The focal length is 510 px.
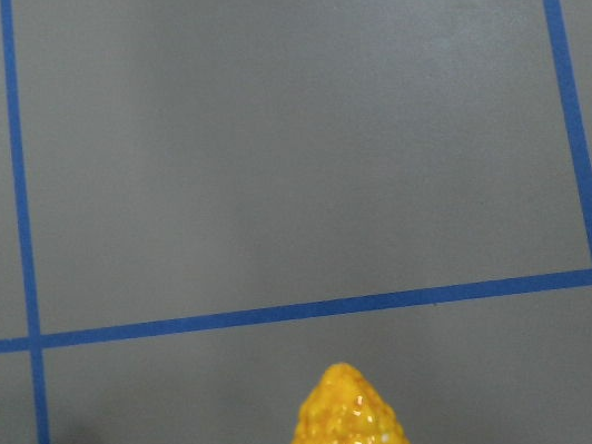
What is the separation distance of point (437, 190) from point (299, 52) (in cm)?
13.6

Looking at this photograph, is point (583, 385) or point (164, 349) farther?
point (164, 349)

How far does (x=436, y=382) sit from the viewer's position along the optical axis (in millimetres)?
328

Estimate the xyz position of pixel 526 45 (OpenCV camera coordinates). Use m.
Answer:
(0.150, -0.115, 0.327)

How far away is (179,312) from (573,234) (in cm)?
26.6

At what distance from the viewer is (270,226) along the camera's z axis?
0.355 meters

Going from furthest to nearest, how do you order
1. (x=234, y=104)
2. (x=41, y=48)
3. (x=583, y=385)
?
(x=41, y=48), (x=234, y=104), (x=583, y=385)

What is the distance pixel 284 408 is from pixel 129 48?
284mm

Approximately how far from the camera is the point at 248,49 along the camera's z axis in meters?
0.365

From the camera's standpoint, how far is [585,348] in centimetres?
31.1

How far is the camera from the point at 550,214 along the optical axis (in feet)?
1.047

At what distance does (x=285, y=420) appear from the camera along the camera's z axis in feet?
1.137

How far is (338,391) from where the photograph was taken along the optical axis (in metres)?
0.149

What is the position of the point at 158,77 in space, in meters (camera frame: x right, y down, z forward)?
(-0.101, -0.107, 0.379)

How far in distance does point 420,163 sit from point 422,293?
0.280ft

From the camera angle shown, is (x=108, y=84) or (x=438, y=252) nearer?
(x=438, y=252)

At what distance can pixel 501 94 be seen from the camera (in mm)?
329

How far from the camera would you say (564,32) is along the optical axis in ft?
1.058

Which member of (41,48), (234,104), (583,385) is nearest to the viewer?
(583,385)

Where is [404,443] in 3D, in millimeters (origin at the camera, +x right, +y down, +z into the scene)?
(30, 62, 144)

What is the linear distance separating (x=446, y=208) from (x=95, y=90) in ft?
0.892

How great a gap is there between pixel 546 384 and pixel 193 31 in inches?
13.29
